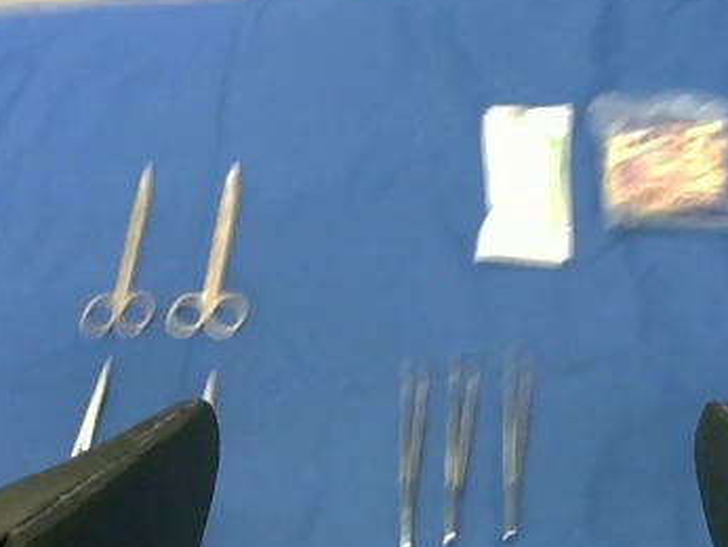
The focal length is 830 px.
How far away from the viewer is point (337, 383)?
0.536 m

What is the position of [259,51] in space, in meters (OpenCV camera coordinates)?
(-0.083, -0.179, 0.690)

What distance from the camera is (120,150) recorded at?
668 millimetres

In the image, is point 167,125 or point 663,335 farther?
point 167,125

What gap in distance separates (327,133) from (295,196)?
0.058 metres

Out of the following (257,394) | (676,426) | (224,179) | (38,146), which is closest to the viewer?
(676,426)

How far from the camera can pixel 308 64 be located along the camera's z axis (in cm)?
67.3

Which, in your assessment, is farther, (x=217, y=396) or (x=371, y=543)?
(x=217, y=396)

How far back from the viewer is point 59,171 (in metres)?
0.670

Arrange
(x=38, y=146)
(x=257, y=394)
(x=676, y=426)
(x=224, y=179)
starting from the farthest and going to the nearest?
(x=38, y=146)
(x=224, y=179)
(x=257, y=394)
(x=676, y=426)

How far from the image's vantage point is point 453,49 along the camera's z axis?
2.134 feet

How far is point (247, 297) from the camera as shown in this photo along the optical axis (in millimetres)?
581

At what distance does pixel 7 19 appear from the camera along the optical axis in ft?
2.521

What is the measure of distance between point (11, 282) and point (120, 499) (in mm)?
563

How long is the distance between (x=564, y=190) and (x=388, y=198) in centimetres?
12.5

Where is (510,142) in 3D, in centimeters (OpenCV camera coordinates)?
(10.6, -9.5, 59.5)

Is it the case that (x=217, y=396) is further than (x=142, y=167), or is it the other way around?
(x=142, y=167)

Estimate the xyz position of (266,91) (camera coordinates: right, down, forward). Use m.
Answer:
(-0.075, -0.143, 0.668)

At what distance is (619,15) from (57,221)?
45.6 centimetres

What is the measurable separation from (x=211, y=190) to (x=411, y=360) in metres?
0.209

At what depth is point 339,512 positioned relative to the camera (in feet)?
1.629

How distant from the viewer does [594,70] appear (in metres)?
0.612

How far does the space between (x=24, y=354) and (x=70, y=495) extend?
0.535 meters
